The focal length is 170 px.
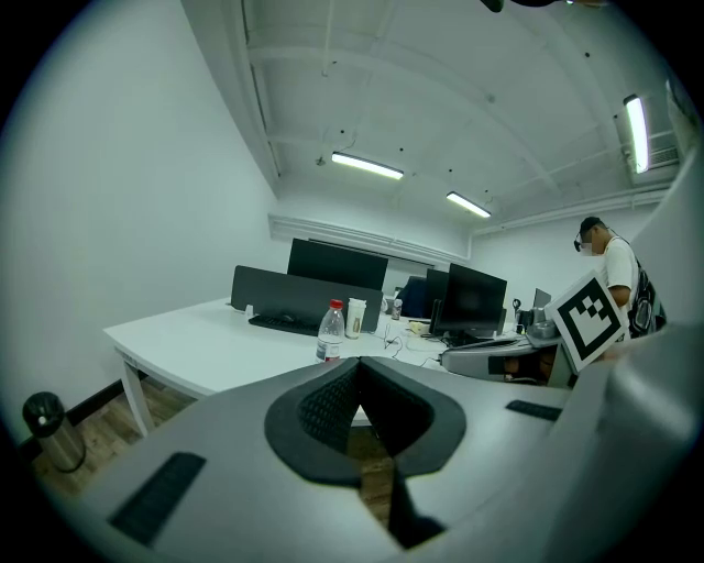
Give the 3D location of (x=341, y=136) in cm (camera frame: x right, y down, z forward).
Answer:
(-22.1, -246.6, 233.8)

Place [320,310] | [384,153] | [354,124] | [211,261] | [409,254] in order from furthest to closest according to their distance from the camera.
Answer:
[409,254], [384,153], [354,124], [211,261], [320,310]

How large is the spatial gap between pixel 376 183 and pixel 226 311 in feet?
12.64

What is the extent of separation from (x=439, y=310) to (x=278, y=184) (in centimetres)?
408.9

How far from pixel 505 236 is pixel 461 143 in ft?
8.08

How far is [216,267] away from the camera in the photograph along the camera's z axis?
1.64 meters

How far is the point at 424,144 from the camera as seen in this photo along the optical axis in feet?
7.38

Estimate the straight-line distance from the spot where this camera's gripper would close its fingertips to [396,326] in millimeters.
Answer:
1162

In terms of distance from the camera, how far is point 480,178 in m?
2.56

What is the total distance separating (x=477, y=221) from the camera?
12.925 feet

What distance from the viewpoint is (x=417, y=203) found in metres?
3.94

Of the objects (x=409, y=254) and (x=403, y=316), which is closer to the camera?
(x=403, y=316)

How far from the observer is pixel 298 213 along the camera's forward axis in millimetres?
3434

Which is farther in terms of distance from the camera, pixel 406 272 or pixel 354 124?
pixel 406 272

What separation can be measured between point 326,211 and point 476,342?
11.763 ft

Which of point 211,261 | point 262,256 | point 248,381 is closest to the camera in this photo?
point 248,381

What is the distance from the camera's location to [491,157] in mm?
2006

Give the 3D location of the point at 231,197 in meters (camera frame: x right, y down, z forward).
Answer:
(-1.533, -1.030, 1.672)

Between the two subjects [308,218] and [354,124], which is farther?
[308,218]

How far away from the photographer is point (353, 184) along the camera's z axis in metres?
3.65

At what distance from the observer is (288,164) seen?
3.19 m

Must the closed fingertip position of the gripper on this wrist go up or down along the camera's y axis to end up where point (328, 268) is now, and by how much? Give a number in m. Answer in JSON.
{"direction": "up", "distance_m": 0.119}

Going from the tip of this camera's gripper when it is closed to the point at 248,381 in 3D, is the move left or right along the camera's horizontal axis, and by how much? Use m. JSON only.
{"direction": "left", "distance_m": 0.269}

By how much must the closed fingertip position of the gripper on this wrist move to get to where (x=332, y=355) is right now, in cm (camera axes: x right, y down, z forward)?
(-6.1, 13.5, 27.6)

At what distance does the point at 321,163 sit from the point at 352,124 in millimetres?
831

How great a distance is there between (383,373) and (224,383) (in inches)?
16.49

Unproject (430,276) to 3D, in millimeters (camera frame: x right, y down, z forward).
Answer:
(560, -23, 1156)
